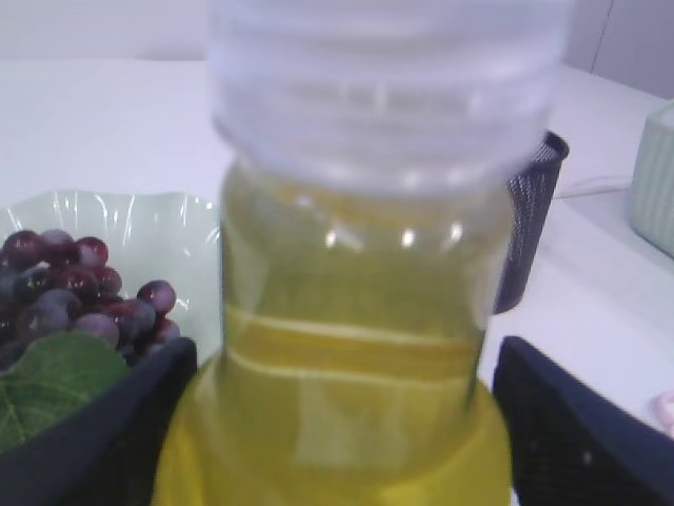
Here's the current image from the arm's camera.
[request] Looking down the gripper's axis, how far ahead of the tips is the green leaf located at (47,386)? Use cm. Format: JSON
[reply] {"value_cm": 4.8}
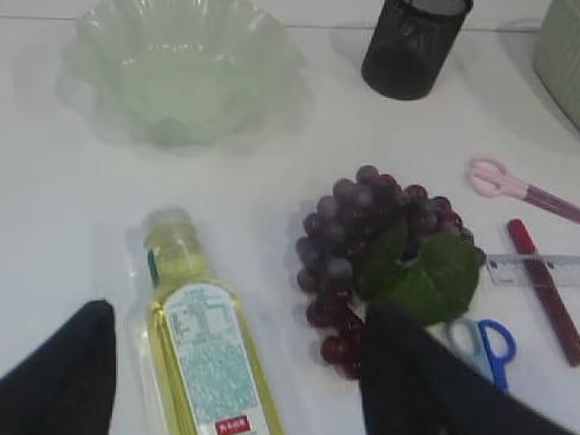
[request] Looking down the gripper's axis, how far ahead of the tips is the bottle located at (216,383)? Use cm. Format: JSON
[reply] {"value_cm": 16.9}
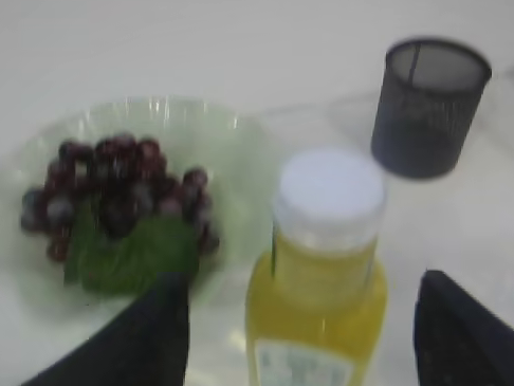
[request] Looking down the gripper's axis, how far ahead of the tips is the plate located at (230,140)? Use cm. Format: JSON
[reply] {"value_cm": 31.2}
